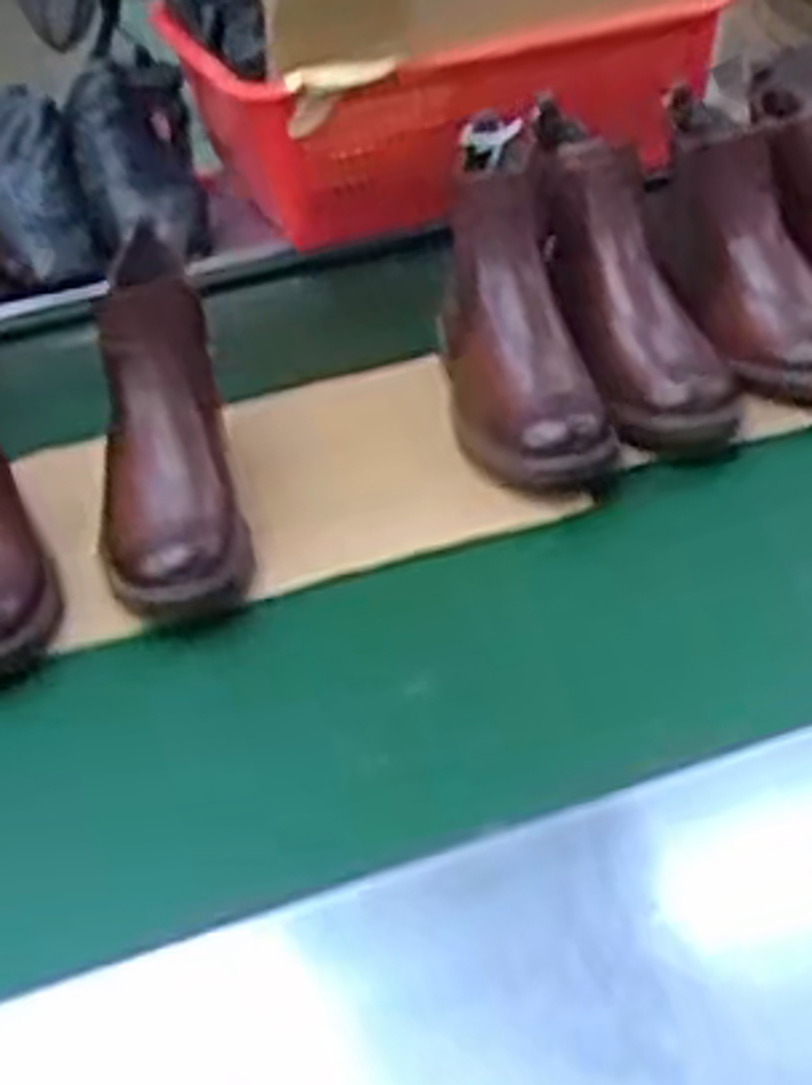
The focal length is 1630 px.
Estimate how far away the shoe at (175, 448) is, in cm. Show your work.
Edges: (135, 228), (215, 616)
True size across the line of sight: about 24.4 cm
Apparent size = sqrt((215 - 135)^2 + (616 - 228)^2) = 396 px
Distance from the camera = focal length * true size / apparent size = 1630 * 24.4 / 396 = 100.4 cm
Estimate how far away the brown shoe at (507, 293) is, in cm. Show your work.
Edges: (460, 153), (559, 494)
True size across the line of sight: about 24.4 cm
Apparent size = sqrt((559 - 460)^2 + (494 - 153)^2) = 355 px
Distance from the camera = focal length * true size / apparent size = 1630 * 24.4 / 355 = 112.0 cm
